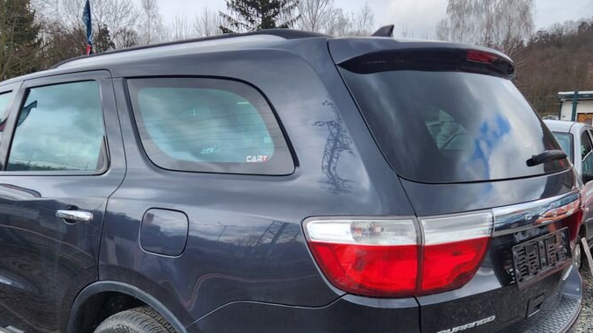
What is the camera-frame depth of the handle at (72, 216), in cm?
234.7
